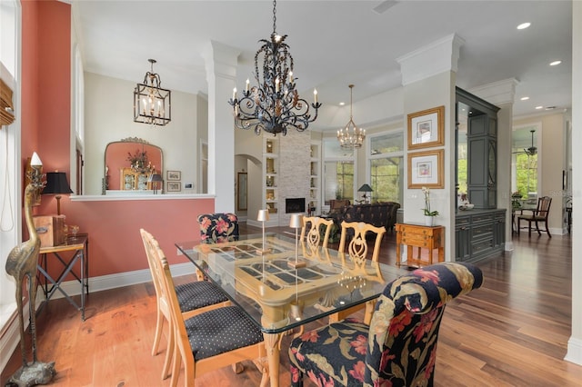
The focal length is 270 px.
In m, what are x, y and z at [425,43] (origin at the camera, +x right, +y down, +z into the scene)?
(1.99, -2.23, 4.06)

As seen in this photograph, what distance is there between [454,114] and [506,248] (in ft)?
10.8

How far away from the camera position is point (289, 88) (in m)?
2.63

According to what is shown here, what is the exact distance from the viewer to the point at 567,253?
5.25m

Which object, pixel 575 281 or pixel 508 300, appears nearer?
pixel 575 281

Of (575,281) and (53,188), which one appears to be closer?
(575,281)

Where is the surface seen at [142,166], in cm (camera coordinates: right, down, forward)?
(-318, -57, 588)

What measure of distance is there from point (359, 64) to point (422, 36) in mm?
1157

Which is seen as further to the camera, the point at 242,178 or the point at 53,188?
the point at 242,178

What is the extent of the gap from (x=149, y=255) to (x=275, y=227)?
7.07 meters

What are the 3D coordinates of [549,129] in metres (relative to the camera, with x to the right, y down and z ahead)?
(7.06, -1.75, 7.48)

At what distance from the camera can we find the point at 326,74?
526 cm

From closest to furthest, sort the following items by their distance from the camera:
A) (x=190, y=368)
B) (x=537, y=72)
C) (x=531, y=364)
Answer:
(x=190, y=368) < (x=531, y=364) < (x=537, y=72)

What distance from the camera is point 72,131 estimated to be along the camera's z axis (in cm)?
321

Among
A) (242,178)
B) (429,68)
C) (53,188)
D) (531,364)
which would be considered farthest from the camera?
(242,178)

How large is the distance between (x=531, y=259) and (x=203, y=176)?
697cm

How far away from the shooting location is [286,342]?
228 cm

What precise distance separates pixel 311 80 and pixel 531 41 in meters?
3.48

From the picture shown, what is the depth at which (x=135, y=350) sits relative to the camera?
214cm

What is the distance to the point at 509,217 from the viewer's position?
553 centimetres

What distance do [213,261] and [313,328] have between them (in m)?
1.12

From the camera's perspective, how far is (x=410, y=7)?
326 cm

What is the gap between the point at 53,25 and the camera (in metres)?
3.07
